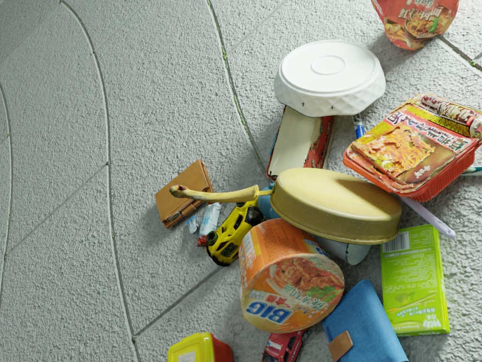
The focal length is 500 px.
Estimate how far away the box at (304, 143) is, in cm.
91.1
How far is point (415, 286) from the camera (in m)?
0.708
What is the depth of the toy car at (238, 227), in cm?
90.6
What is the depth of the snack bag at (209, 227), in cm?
98.3
